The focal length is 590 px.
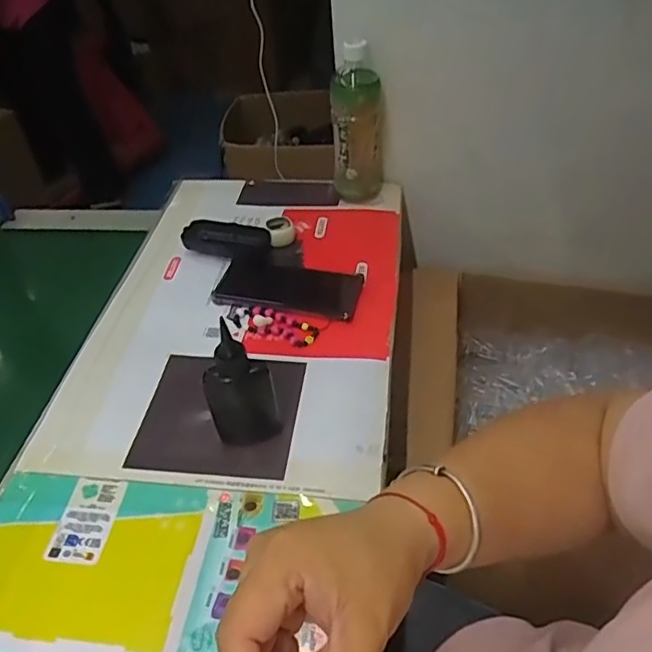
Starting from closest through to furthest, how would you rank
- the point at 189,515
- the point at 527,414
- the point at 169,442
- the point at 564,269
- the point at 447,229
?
the point at 527,414, the point at 189,515, the point at 169,442, the point at 447,229, the point at 564,269

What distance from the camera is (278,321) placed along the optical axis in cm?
64.3

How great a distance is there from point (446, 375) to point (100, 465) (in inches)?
19.61

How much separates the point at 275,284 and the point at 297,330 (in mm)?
89

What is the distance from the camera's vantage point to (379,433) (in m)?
0.534

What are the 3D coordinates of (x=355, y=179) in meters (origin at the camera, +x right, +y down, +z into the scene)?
(0.039, -0.196, 0.784)

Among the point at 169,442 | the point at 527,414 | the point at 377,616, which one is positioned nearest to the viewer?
the point at 377,616

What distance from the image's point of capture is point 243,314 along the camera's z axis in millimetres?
656

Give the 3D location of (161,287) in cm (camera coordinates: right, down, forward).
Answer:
(-19.7, -4.6, 70.0)

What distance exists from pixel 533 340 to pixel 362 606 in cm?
71.9

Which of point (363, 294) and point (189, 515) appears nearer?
point (189, 515)

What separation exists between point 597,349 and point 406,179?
16.07 inches

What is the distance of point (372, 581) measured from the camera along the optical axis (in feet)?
0.856

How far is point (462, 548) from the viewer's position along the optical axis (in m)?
0.329

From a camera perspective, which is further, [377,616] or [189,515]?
[189,515]

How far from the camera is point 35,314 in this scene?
3.098 feet

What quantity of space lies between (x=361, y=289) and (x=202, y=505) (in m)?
0.313

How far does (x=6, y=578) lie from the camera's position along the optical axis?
45.4 centimetres

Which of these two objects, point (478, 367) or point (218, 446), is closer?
point (218, 446)

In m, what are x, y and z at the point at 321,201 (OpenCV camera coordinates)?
(-0.006, -0.176, 0.830)

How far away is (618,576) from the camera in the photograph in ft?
1.854

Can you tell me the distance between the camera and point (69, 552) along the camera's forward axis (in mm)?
469

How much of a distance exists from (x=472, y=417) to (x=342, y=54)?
51.1 cm
